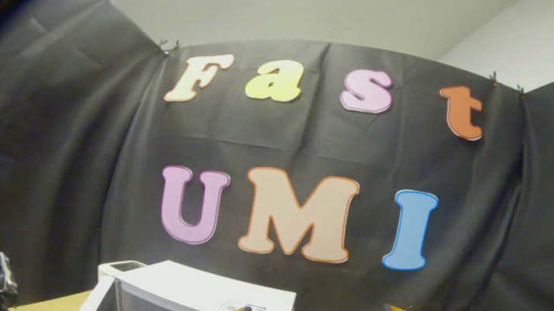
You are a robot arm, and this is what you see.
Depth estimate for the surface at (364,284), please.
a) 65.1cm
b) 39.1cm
a
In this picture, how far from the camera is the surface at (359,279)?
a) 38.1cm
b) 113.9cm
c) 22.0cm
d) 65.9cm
d
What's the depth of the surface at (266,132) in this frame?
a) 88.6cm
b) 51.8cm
a
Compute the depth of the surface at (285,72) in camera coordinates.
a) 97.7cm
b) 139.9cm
a
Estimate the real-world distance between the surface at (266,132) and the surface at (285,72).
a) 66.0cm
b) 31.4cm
b
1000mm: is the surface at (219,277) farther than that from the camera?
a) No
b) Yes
a
